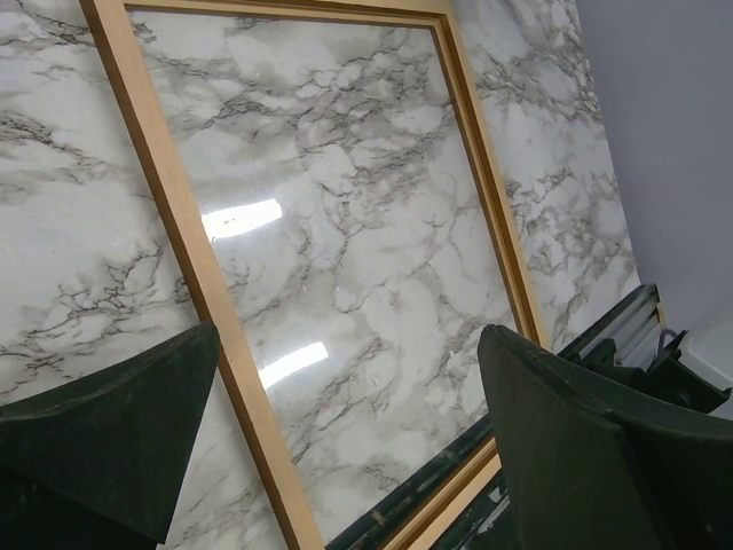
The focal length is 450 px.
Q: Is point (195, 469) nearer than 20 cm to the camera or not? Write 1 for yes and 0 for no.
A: 0
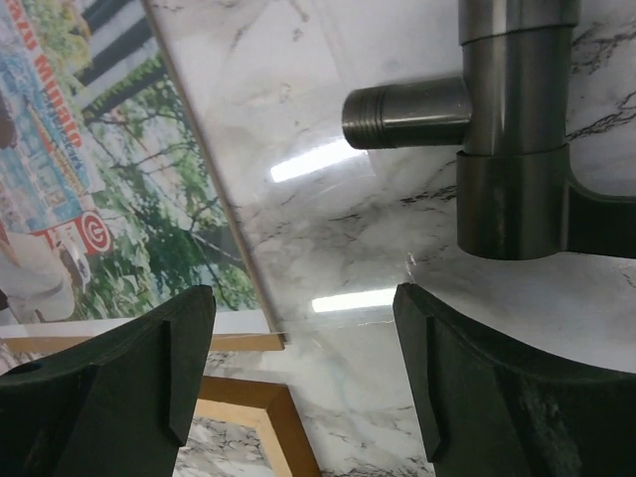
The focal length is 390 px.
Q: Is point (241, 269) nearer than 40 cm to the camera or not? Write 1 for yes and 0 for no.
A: 1
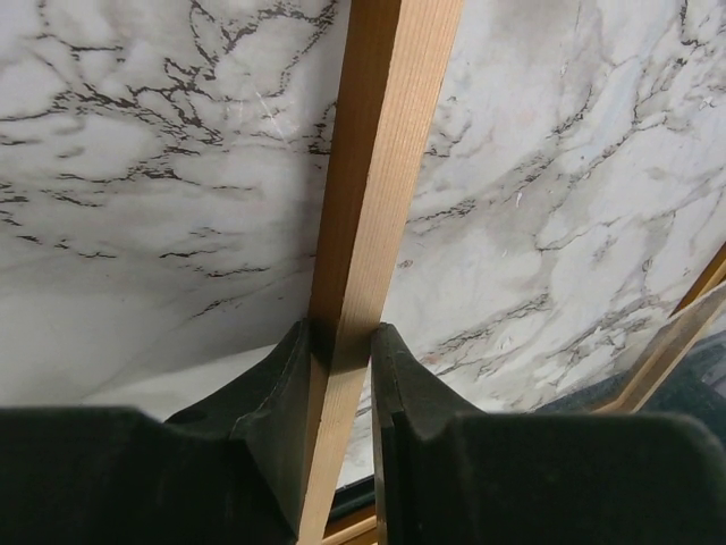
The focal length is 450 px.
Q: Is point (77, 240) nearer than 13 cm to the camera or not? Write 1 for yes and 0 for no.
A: 1
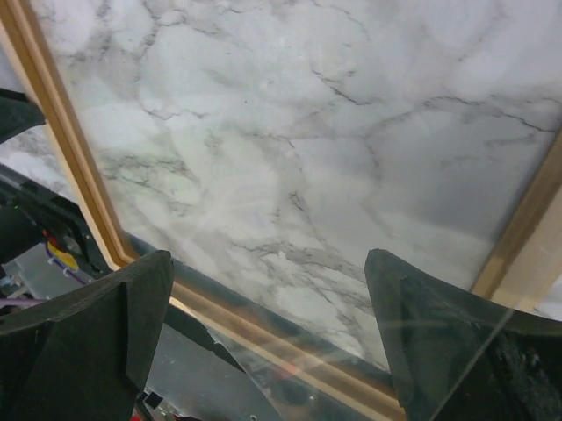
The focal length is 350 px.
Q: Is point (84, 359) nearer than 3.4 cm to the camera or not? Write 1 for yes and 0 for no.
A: 0
